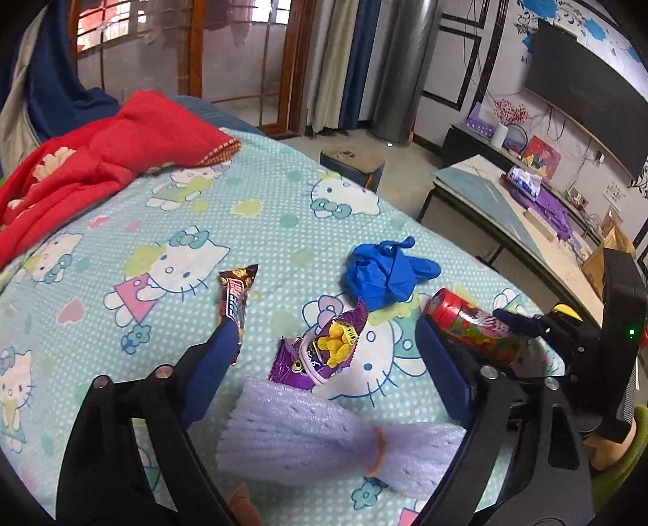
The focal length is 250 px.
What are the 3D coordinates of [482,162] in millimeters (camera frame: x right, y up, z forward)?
(810, 488, 1014)

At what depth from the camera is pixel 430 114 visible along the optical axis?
193.5cm

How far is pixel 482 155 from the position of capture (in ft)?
4.699

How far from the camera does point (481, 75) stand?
1.364 meters

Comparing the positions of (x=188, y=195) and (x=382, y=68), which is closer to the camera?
(x=188, y=195)

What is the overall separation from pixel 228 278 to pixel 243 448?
4.76 inches

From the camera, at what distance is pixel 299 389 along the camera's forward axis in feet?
0.377

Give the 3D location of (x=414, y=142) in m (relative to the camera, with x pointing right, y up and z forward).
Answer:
(0.923, 1.173, 2.218)

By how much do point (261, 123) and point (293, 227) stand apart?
189.2cm

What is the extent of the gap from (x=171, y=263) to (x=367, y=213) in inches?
8.31

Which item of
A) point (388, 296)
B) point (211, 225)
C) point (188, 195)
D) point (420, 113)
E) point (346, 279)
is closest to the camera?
point (388, 296)

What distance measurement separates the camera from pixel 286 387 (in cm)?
11.2

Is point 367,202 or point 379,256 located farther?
point 367,202

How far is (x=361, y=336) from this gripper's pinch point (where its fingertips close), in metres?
0.060

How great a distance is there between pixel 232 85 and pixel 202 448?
1895 millimetres

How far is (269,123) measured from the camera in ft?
5.911

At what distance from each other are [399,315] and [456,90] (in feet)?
7.772

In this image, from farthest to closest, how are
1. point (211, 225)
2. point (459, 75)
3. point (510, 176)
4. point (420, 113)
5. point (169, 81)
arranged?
1. point (420, 113)
2. point (459, 75)
3. point (169, 81)
4. point (510, 176)
5. point (211, 225)

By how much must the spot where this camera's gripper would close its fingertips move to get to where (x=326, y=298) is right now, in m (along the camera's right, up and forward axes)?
(0.002, 0.003, 0.064)

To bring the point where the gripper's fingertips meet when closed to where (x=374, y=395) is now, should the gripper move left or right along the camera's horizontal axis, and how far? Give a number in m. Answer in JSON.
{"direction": "right", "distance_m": 0.034}

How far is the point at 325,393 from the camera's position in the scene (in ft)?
0.470

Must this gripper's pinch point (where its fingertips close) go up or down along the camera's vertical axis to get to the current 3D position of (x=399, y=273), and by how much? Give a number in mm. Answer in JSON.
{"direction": "up", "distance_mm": 23}

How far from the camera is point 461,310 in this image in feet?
0.571

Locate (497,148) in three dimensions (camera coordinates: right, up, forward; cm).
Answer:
(130.6, 82.3, 140.1)

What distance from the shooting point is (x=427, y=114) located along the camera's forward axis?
195.5 centimetres

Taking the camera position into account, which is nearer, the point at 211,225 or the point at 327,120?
the point at 211,225

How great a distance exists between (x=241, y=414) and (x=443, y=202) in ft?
2.649
